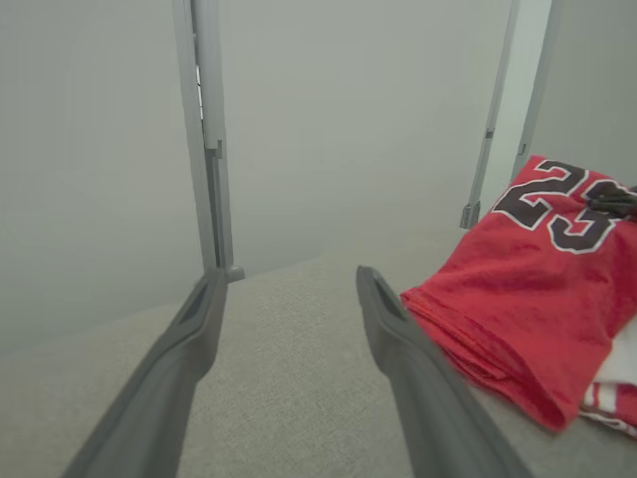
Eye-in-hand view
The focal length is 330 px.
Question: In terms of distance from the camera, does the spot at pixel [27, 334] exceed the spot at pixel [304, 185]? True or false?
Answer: false

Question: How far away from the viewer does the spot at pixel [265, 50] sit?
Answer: 58.9 centimeters

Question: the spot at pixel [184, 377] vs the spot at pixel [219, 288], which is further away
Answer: the spot at pixel [219, 288]

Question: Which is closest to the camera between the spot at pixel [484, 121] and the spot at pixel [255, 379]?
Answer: the spot at pixel [255, 379]

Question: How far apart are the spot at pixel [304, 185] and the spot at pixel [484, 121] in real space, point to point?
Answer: 74.7 centimeters

